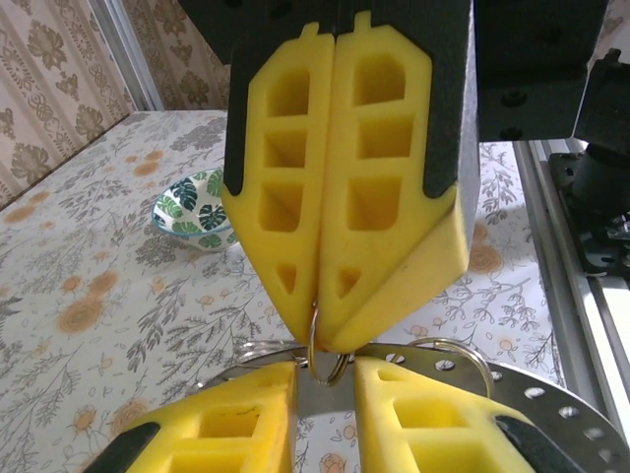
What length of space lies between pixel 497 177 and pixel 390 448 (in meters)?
0.472

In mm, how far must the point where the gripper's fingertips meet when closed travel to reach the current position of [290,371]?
14

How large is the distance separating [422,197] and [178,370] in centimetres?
31.1

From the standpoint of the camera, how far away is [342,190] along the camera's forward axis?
75 mm

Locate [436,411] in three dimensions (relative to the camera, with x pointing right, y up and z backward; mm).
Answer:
(22, -33, -72)

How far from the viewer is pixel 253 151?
84 mm

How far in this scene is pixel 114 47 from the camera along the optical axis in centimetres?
73.5

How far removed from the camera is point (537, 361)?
0.289 metres

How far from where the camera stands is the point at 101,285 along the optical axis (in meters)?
0.410

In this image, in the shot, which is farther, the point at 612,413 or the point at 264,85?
the point at 612,413

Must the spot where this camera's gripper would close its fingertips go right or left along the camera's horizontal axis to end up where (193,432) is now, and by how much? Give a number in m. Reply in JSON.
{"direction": "left", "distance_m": 0.023}

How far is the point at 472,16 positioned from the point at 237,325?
0.321m

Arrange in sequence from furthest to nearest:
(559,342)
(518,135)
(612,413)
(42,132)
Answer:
(42,132)
(559,342)
(612,413)
(518,135)

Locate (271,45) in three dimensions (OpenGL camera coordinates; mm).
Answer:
(-11, 43, -85)

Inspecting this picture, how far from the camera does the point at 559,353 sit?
293 mm

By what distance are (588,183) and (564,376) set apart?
201 millimetres

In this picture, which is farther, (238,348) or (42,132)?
(42,132)

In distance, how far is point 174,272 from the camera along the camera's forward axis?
0.412 metres

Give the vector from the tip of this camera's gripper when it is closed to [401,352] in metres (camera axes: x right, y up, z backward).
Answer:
(0.020, 0.004, -0.006)

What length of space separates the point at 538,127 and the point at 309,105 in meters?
0.076

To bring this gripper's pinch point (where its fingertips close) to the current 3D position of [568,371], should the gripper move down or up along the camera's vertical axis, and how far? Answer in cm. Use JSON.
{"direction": "down", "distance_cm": 6.5}

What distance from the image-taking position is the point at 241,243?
0.278ft

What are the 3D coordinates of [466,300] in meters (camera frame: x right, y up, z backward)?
(0.131, -0.056, -0.339)

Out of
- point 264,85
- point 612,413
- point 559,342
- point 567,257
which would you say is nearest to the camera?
point 264,85

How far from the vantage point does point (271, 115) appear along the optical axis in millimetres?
85

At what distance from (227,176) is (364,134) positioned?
32 millimetres

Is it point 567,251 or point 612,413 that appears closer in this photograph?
point 612,413
